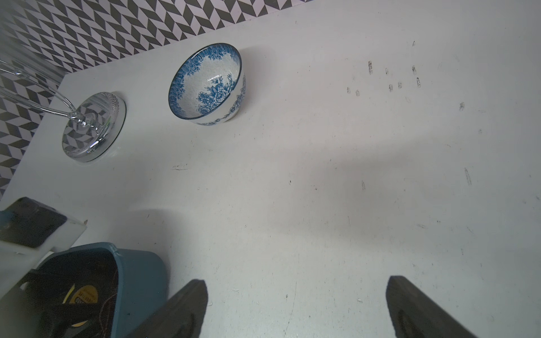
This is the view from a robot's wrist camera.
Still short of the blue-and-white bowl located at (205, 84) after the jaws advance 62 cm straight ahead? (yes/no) No
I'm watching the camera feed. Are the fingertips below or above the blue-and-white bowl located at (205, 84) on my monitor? Below
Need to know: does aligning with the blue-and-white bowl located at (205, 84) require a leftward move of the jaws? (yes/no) Yes
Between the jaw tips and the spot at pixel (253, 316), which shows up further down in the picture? The spot at pixel (253, 316)
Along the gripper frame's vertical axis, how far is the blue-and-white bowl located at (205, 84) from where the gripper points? 7.6 cm up
